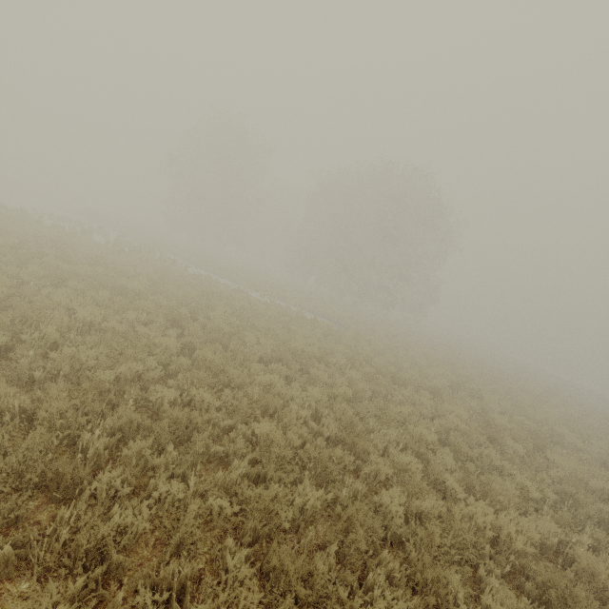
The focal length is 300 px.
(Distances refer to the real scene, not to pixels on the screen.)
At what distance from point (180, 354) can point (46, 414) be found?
14.6ft

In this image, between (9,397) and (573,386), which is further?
(573,386)

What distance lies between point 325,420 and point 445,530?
2820 millimetres

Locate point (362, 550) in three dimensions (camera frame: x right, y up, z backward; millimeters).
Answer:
(704, -3009, -3725)

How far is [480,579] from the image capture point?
4324 mm

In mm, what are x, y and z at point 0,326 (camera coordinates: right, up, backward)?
(-5538, -407, -5547)

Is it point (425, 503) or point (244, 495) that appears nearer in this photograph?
point (244, 495)

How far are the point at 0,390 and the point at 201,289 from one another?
11220 millimetres

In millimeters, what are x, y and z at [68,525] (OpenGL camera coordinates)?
(-2412, -2256, -3105)

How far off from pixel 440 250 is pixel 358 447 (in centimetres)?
3488

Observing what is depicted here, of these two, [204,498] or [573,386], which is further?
[573,386]

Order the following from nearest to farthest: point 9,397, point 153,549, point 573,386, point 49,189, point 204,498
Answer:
point 153,549 → point 204,498 → point 9,397 → point 573,386 → point 49,189

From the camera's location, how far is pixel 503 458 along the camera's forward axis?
796cm

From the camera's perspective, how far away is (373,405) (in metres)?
8.66

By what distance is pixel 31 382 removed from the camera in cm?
515

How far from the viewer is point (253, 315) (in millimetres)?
12883

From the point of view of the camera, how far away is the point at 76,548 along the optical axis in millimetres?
2748

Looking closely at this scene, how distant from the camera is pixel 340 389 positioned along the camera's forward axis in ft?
27.0

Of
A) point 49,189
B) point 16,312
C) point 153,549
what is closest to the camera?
point 153,549

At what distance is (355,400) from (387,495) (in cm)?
420
